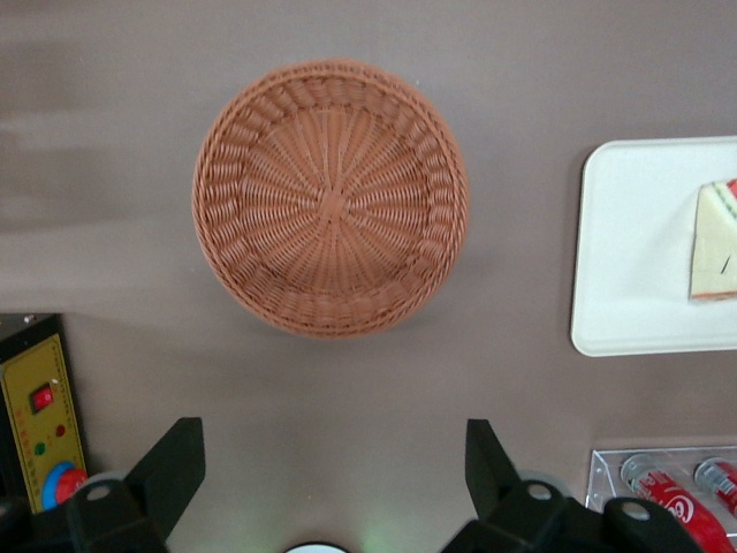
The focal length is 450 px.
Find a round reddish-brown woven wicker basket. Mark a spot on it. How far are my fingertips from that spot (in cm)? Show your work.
Where the fingertips would meet: at (338, 425), depth ≈ 16.3 cm
Round reddish-brown woven wicker basket: at (331, 195), depth ≈ 51.0 cm
Forward = object depth - fingertip depth = 51.0 - 16.3 = 34.7 cm
Right of the fingertips ≈ -3.4 cm
Down from the fingertips ≈ -15.2 cm
Distance = sqrt(forward^2 + right^2 + down^2) = sqrt(34.7^2 + (-3.4)^2 + (-15.2)^2) = 38.0 cm
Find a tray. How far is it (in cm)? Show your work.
Position in the image: (633, 308)
Opposite edges: (654, 141), (654, 353)
Apparent size = 353 - 141 = 212 px
Physical size ≈ 26.8 cm
Distance from the camera = focal length * physical size / apparent size = 450 * 26.8 / 212 = 56.9 cm
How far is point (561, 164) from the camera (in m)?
0.52
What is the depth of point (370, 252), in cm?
52.9
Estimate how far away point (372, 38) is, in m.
0.48
